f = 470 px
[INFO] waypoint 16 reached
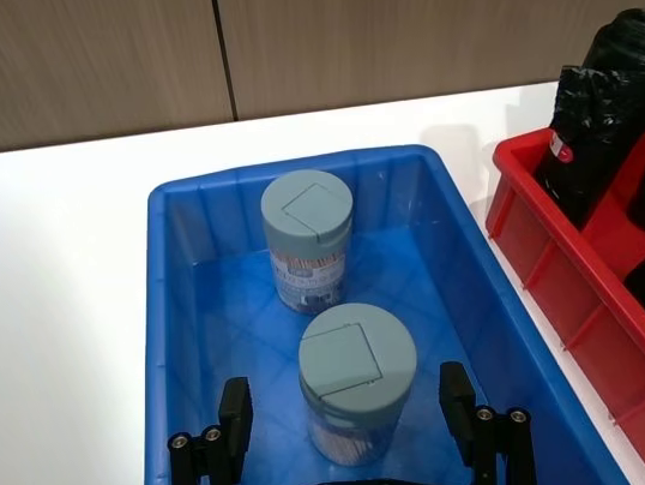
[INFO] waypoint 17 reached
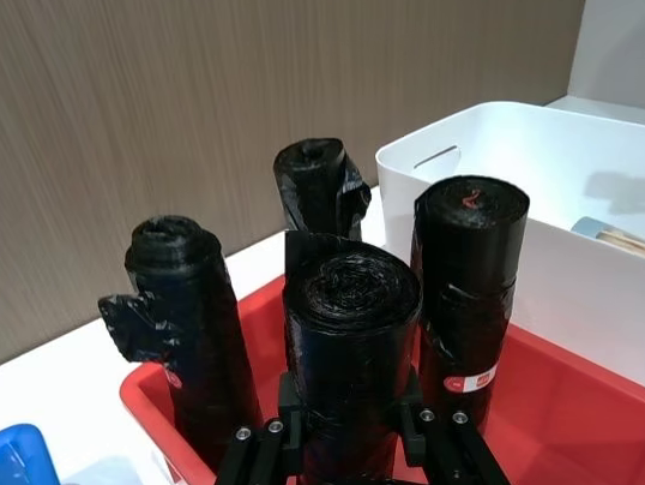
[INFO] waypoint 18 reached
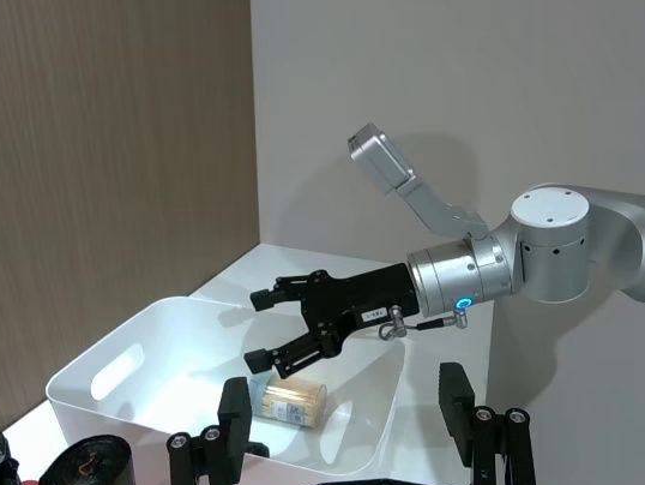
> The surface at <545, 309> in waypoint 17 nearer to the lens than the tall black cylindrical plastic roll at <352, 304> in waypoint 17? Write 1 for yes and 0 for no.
0
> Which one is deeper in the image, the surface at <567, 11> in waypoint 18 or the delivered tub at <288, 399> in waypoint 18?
the surface at <567, 11> in waypoint 18
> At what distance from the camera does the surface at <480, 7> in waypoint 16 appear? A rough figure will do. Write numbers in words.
forty centimetres
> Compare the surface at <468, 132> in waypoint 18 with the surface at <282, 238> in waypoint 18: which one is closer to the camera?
the surface at <468, 132> in waypoint 18
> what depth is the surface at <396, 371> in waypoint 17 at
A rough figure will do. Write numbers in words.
sixteen centimetres
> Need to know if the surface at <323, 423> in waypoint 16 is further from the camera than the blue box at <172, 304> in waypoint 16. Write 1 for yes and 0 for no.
0
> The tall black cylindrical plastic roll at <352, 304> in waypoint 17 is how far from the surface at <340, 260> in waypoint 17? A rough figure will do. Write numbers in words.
two centimetres
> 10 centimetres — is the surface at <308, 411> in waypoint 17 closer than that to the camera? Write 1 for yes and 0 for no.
0
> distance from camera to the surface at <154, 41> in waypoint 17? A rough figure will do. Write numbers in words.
thirty-five centimetres
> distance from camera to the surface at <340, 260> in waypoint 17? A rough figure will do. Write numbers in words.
seventeen centimetres
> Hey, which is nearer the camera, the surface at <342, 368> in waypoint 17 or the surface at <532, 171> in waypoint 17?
the surface at <342, 368> in waypoint 17
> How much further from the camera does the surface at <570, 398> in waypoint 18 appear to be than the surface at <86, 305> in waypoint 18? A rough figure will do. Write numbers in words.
twenty-six centimetres
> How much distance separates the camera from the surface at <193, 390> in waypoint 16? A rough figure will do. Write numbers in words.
twenty-five centimetres
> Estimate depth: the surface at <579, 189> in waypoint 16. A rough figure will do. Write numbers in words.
twenty-seven centimetres
